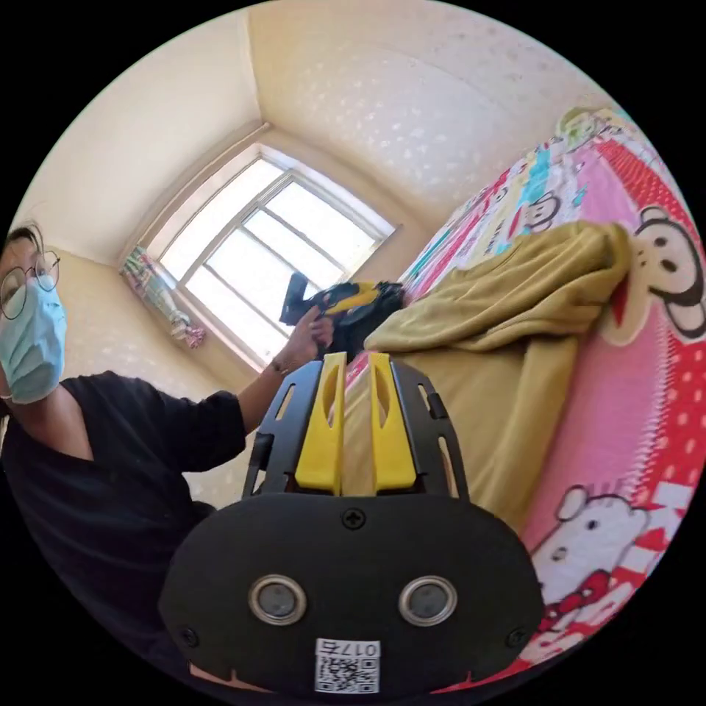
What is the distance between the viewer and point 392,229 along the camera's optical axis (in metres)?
2.07

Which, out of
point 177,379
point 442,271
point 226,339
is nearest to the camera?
point 442,271

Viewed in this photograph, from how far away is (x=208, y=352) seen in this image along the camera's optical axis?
2.06 metres

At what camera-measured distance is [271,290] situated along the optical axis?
2.24 meters

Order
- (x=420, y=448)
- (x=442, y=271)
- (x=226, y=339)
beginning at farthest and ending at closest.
(x=226, y=339) > (x=442, y=271) > (x=420, y=448)

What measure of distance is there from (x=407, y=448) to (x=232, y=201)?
3.27 meters

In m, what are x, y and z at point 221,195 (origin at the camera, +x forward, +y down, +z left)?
(1.896, -2.221, 1.796)

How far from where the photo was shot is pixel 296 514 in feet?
0.15

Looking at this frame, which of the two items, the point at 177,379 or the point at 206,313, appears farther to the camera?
the point at 206,313

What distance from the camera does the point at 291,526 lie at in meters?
0.04

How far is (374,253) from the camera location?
6.845 ft

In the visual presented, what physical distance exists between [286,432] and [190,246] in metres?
3.29

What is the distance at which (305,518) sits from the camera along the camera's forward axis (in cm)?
4.4

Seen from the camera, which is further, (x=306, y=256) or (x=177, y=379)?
(x=306, y=256)

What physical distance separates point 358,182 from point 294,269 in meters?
1.33

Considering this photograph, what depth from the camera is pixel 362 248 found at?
228.9cm

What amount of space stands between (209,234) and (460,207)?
2950mm

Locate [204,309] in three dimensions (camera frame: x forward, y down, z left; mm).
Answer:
(2146, -642, 1881)

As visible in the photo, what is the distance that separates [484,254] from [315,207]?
2.48 meters

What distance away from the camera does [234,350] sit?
2.09 m

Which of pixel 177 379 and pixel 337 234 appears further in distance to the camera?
pixel 337 234

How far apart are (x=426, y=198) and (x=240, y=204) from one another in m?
2.27

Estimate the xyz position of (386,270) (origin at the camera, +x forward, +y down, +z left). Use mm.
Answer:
(2111, -989, -340)
